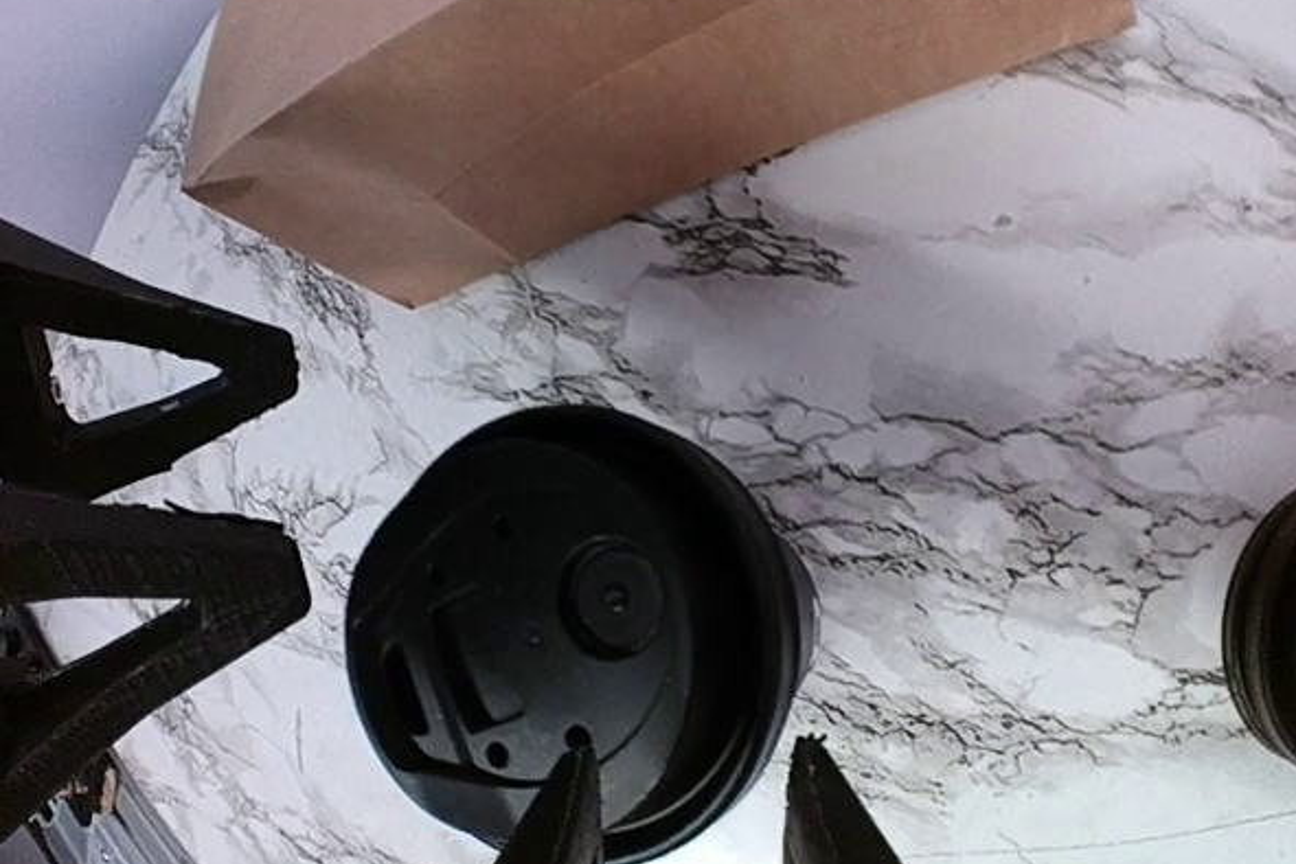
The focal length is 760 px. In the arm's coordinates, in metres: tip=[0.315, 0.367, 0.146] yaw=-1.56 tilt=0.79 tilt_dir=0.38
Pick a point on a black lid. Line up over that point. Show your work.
Black lid: at (577, 582)
Where the gripper would land: (731, 756)
Gap right in the picture ≈ -0.023 m
Gap up in the picture ≈ 0.028 m
Picture right, in the arm's axes = (cos(yaw), sin(yaw)) = (cos(-1.56), sin(-1.56)) = (0.011, -1.000)
Picture up, in the arm's axes = (-sin(yaw), cos(yaw)) = (1.000, 0.011)
Move = gap right × picture right + gap up × picture up = -0.023 × (0.011, -1.000) + 0.028 × (1.000, 0.011) = (0.028, 0.023) m
New position = tip + move = (0.315, 0.367) + (0.028, 0.023) = (0.343, 0.390) m
Length of the move = √(0.028² + 0.023²) = 0.036 m
Lined up to begin with (within 0.02 m)? 0.036 ≥ 0.02, so no
